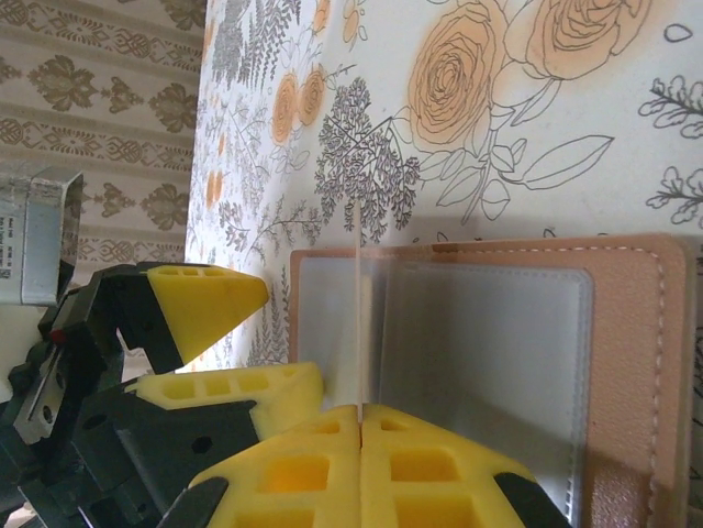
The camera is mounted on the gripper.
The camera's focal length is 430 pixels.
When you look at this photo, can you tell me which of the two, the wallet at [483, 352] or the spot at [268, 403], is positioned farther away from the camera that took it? The spot at [268, 403].
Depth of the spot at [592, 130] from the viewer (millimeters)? 83 mm.
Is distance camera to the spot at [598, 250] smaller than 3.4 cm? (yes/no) No.
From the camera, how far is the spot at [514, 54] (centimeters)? 10.2 cm.
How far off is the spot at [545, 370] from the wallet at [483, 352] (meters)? 0.017 m.
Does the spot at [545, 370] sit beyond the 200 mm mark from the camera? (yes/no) No.
